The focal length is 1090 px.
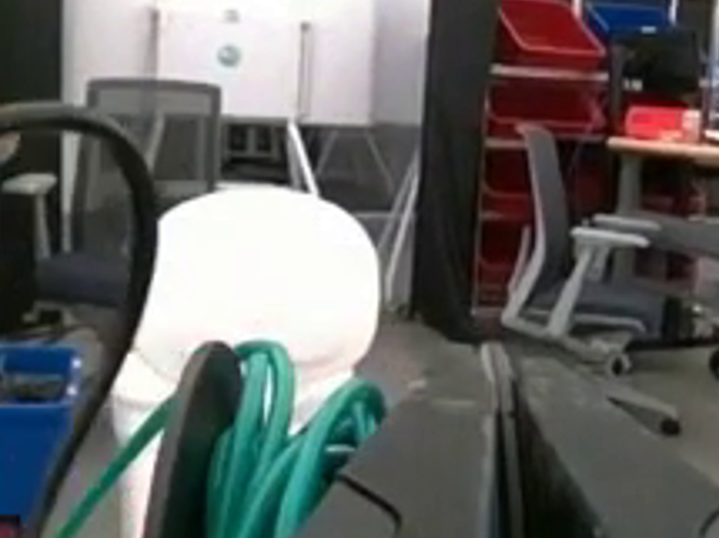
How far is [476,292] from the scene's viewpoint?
4.650 m

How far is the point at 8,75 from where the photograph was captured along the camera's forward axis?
3.931m

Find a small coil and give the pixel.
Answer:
[252, 482]

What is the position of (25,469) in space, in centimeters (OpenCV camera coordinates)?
(-59.1, 35.3, 195.4)

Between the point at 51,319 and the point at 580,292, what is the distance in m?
1.685

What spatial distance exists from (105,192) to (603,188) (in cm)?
186.2

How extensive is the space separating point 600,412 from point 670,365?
4379 millimetres

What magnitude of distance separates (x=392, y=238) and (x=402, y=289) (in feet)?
0.814

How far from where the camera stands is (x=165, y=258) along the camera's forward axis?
176.6 cm

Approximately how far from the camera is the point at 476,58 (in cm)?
464.2

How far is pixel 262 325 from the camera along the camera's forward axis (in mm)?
1809

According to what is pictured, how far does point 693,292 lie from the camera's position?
3665 mm

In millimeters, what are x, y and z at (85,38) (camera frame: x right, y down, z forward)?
(-1109, -939, 4374)

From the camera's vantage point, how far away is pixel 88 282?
3282 mm

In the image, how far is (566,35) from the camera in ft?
15.522
